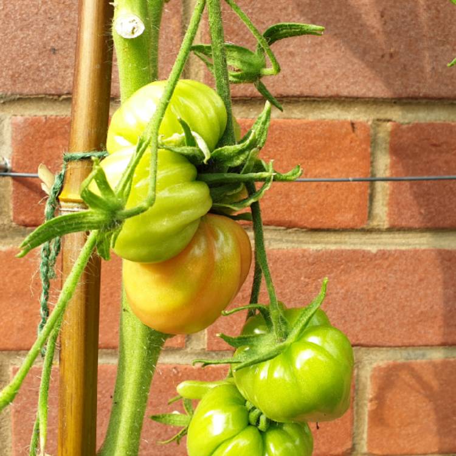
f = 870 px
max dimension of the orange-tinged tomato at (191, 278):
0.06 metres
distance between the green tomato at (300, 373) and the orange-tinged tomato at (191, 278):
0.06 metres
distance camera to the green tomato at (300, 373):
0.37 metres
